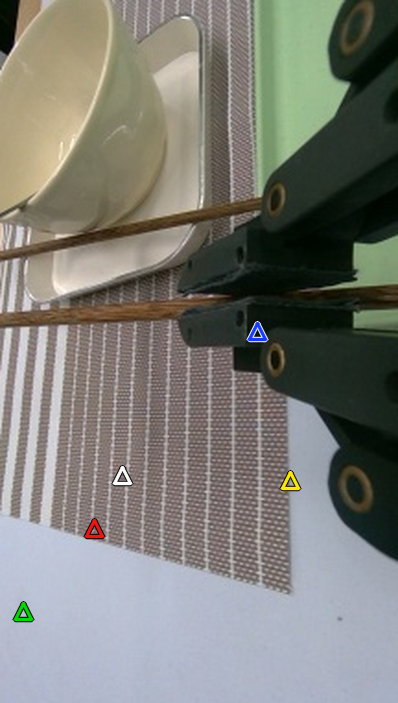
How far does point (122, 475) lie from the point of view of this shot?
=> 208 millimeters
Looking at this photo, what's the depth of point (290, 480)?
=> 155 millimeters
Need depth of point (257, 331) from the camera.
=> 72 millimeters
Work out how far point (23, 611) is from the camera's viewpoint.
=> 237 millimeters
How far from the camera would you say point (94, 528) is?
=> 213 millimeters
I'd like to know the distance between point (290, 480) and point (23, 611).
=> 195 millimeters
